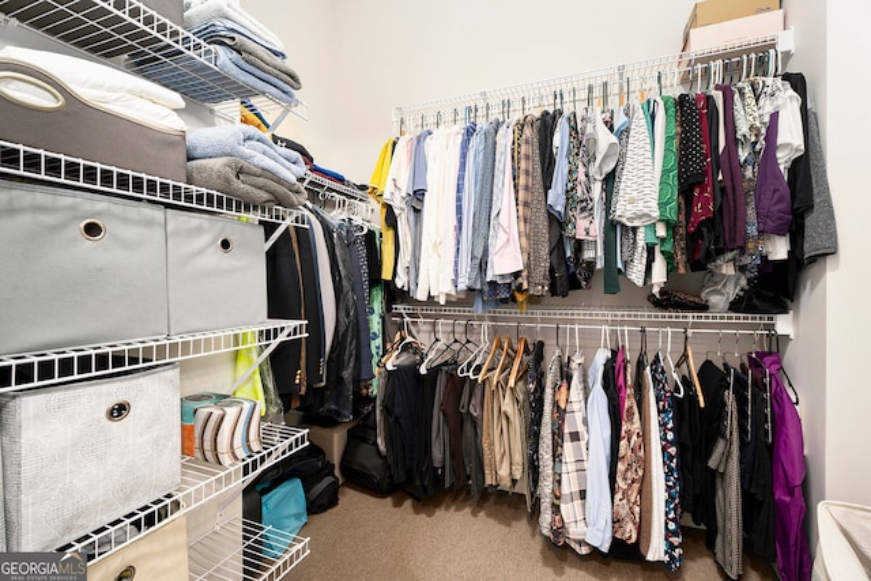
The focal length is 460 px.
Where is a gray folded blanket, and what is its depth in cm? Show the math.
Position in the image: (245, 181)
Edge pixels: (188, 166), (306, 197)
Apparent size = √((306 - 188)² + (197 - 166)²) = 122 px
Real size ≈ 31.9 cm
Depth = focal length × real size / apparent size = 460 × 31.9 / 122 = 120.3 cm
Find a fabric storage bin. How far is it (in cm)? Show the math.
Position in the image: (214, 272)
Edge pixels: (200, 214), (225, 328)
Apparent size = √((225 - 200)² + (328 - 214)²) = 117 px
Real size ≈ 30.3 cm
Depth = focal length × real size / apparent size = 460 × 30.3 / 117 = 119.1 cm
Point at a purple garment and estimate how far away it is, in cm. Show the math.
Position in the image: (732, 178)
Edge pixels: (727, 85), (736, 248)
Apparent size = √((736 - 727)² + (248 - 85)²) = 163 px
Real size ≈ 61.1 cm
Depth = focal length × real size / apparent size = 460 × 61.1 / 163 = 172.4 cm
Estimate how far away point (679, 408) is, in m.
1.85
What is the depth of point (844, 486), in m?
1.59
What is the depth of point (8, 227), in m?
0.83
